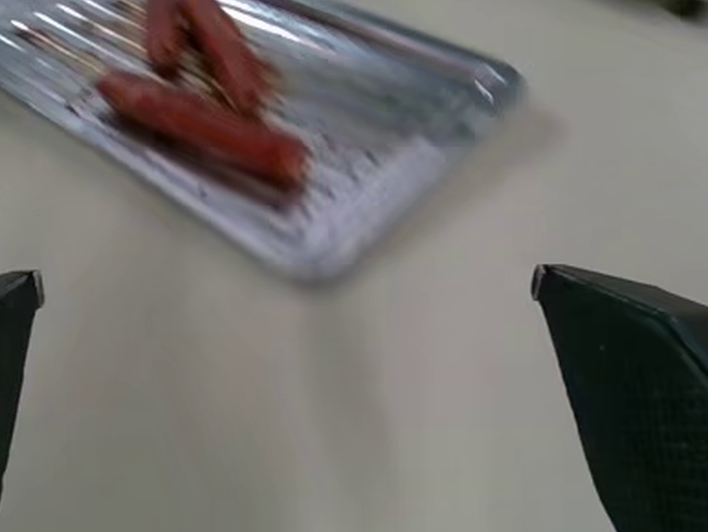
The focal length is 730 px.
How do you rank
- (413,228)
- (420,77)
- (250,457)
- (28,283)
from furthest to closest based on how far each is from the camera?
(420,77), (413,228), (250,457), (28,283)

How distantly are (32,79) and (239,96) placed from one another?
9.8 centimetres

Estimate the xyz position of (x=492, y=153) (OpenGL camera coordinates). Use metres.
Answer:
(0.049, 0.041, -0.270)

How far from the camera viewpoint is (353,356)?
0.20 m

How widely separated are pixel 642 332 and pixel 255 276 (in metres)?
0.16

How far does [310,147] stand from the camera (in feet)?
0.88

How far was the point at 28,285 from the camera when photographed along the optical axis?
8.7 cm

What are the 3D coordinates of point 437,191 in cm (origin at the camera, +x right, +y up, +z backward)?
(2.8, 2.6, -25.3)

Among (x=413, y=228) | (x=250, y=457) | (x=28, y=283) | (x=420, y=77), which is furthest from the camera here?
(x=420, y=77)

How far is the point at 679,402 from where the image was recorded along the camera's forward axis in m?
0.07

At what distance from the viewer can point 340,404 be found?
19.3 centimetres

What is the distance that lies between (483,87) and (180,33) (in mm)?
131

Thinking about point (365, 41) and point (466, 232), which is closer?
point (466, 232)

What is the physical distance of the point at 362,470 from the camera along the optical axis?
0.591 feet

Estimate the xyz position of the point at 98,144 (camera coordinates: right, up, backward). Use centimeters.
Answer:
(-9.7, 4.7, -26.5)

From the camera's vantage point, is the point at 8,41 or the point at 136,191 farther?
the point at 8,41

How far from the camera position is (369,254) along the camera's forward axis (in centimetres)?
23.1

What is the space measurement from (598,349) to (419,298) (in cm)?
13.0

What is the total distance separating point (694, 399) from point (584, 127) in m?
0.23

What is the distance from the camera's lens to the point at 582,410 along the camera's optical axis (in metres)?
0.09

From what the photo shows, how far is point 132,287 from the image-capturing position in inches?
8.58

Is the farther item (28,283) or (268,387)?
(268,387)

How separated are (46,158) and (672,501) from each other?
0.24 meters
